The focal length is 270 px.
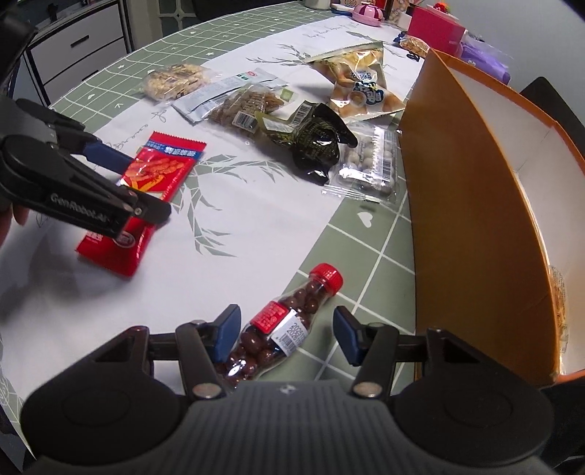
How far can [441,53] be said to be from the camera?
19.2 centimetres

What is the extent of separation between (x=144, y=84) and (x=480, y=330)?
1.367ft

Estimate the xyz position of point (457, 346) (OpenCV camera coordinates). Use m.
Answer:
(0.054, 0.032, 0.072)

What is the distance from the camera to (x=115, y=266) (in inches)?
6.66

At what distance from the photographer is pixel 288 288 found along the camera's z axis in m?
0.18

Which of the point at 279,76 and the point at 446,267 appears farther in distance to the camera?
the point at 279,76

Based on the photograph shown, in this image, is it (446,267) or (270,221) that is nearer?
(446,267)

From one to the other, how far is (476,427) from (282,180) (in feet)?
0.72

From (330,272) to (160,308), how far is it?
11.5cm

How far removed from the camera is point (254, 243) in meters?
0.20

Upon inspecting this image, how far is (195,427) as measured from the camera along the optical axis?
1.62 inches

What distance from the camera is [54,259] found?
17.2 centimetres

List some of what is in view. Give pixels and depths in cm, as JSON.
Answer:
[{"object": "open orange cardboard box", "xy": [457, 183], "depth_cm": 15.2}, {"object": "red cap", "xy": [327, 278], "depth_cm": 16.3}]

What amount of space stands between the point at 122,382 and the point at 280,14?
819mm

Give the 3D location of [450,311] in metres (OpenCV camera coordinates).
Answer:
(0.096, 0.039, 0.139)

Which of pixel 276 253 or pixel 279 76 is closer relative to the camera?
pixel 276 253

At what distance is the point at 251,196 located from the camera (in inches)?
8.59

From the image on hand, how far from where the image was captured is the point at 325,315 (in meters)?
0.18
